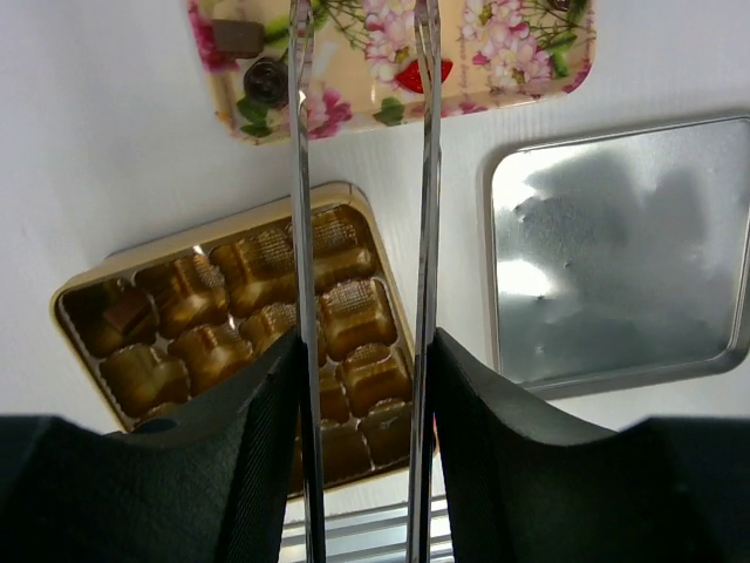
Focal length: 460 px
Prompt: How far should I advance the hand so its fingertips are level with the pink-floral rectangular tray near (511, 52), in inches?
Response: 7.3 in along the approach axis.

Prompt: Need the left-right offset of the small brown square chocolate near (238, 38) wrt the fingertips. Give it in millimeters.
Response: Best guess: 66 mm to the left.

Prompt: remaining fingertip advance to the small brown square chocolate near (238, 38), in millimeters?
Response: I'd say 166 mm.

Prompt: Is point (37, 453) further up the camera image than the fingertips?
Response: No.

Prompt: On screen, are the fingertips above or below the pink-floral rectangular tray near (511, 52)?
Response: The fingertips appear below the pink-floral rectangular tray near (511, 52) in the photo.

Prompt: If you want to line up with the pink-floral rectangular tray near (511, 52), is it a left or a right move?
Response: I'd say right.

